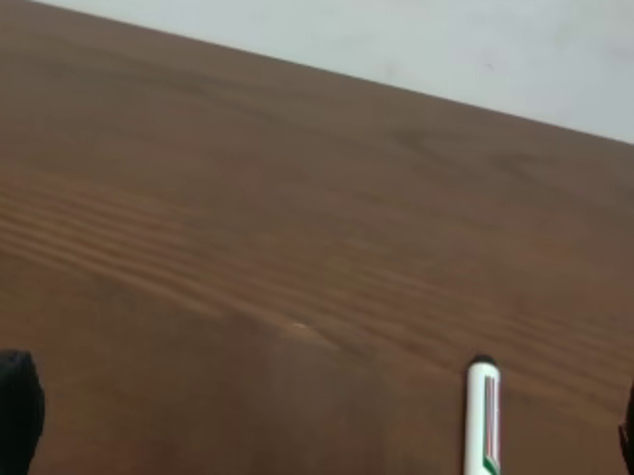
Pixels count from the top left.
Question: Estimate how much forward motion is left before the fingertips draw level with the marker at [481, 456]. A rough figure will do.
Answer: 5in

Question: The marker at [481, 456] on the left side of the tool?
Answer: No

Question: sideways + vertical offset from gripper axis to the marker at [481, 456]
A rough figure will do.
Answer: Right: 3in and down: 6in

